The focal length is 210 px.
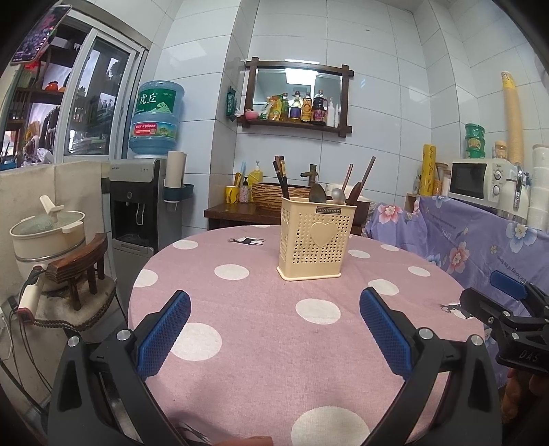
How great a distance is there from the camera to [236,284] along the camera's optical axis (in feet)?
1.208

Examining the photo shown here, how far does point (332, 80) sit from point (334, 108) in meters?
0.260

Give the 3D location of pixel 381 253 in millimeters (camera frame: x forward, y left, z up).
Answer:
(608, -338, -72)

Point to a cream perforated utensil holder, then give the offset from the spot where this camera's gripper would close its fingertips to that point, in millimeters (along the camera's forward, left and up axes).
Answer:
(315, 238), offset (258, -75, 19)

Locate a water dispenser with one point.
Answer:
[144, 203]

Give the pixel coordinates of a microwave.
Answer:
(480, 178)

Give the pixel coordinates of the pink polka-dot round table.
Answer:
(261, 329)

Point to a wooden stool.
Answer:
(78,263)

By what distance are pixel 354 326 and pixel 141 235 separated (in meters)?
0.989

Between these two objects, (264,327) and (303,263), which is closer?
(264,327)

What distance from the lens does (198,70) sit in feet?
2.910

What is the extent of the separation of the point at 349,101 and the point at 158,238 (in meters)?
1.474

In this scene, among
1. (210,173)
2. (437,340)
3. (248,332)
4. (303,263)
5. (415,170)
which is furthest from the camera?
(415,170)

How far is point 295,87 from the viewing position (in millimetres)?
1241

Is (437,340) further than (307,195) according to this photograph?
No

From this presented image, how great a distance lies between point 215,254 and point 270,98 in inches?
46.93

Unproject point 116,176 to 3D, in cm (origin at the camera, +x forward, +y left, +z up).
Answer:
(78.0, 76.4, 26.2)

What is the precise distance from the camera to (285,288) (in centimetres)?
37.1

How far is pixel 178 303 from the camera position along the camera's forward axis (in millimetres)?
93

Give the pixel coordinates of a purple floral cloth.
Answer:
(480, 240)

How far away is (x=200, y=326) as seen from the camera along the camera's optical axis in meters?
0.246

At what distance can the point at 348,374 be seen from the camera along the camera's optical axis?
0.184 m

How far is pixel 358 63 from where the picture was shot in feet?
3.657
